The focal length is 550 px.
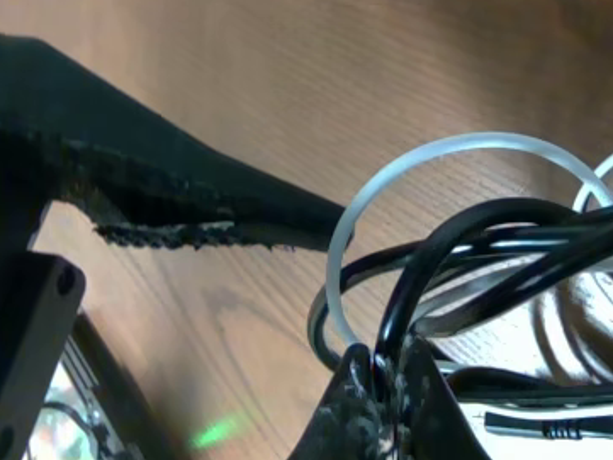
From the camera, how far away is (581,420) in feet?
0.533

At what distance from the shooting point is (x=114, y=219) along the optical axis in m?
0.149

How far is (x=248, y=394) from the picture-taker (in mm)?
353

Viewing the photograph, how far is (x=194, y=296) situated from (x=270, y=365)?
0.091m

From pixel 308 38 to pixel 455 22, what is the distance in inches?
3.31

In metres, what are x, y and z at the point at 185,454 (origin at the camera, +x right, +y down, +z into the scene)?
(-0.091, 0.173, 0.449)

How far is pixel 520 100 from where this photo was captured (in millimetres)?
171

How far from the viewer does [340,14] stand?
0.231 m

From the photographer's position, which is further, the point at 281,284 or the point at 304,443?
the point at 281,284

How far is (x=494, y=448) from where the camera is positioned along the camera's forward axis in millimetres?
204

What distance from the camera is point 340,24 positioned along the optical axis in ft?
0.761

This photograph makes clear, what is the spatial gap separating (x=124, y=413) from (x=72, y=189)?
414 mm

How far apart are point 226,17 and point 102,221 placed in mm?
186

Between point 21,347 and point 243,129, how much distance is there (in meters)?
0.191

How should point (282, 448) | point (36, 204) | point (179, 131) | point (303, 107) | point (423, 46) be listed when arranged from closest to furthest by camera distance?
1. point (179, 131)
2. point (36, 204)
3. point (423, 46)
4. point (303, 107)
5. point (282, 448)

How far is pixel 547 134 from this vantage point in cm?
16.6

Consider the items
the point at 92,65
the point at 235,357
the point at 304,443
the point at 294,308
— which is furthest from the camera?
the point at 92,65

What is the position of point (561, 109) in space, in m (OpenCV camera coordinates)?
(0.079, -0.037, 0.161)

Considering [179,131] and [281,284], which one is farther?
[281,284]

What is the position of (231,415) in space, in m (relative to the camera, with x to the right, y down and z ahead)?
(-0.047, 0.121, 0.377)

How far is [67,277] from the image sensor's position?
0.150 metres

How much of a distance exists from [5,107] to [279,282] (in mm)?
205

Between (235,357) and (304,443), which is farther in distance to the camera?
(235,357)
